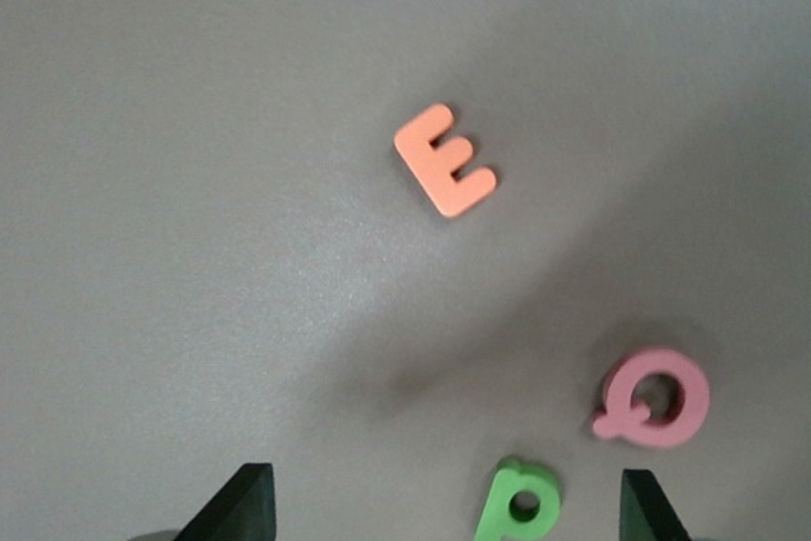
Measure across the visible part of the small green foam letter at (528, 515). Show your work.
True size ~ 2.4 cm
Endpoints: (487, 502), (553, 524)
Apparent size = sqrt((553 - 487)**2 + (524 - 502)**2) = 70 px
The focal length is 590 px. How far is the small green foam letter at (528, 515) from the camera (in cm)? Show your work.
Distance from the camera = focal length * true size / apparent size = 590 * 2.4 / 70 = 20.2 cm
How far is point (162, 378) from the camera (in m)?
0.200
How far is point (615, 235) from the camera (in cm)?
19.0
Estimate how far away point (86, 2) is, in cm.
18.5
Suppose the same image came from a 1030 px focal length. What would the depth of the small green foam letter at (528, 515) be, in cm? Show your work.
Distance from the camera = focal length * true size / apparent size = 1030 * 2.4 / 70 = 35.3 cm
